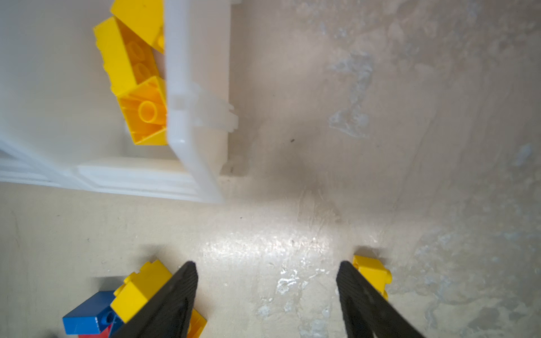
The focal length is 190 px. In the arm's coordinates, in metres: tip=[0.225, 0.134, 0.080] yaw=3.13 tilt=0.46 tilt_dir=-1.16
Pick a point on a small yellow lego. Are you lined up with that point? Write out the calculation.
Small yellow lego: at (141, 102)
Where the gripper would land: (281, 226)
Offset right in the image: about -0.088 m
Offset up in the image: about 0.088 m
Image right, in the arm's axes = (cos(yaw), sin(yaw)) = (cos(3.13), sin(3.13)) = (-1.000, 0.012)
Image up, in the arm's axes = (-sin(yaw), cos(yaw)) = (-0.012, -1.000)
Move = offset right * image right + offset up * image up = -0.088 * (-1.000, 0.012) + 0.088 * (-0.012, -1.000) = (0.087, -0.089) m
New position = tip + move = (0.225, 0.134) + (0.087, -0.089) = (0.312, 0.045) m
Length of the move = sqrt(0.087^2 + (-0.089)^2) = 0.124 m
Lined up (within 0.02 m)? 0.124 >= 0.02, so no
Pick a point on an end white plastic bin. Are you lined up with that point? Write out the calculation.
End white plastic bin: at (66, 144)
Where the gripper would land: (281, 226)
Offset right in the image: about -0.143 m
Offset up in the image: about 0.062 m
Image right, in the arm's axes = (cos(yaw), sin(yaw)) = (cos(3.13), sin(3.13)) = (-1.000, 0.012)
Image up, in the arm's axes = (-sin(yaw), cos(yaw)) = (-0.012, -1.000)
Move = offset right * image right + offset up * image up = -0.143 * (-1.000, 0.012) + 0.062 * (-0.012, -1.000) = (0.142, -0.064) m
New position = tip + move = (0.225, 0.134) + (0.142, -0.064) = (0.367, 0.070) m
Length of the move = sqrt(0.142^2 + (-0.064)^2) = 0.156 m
Lined up (within 0.02 m)? 0.156 >= 0.02, so no
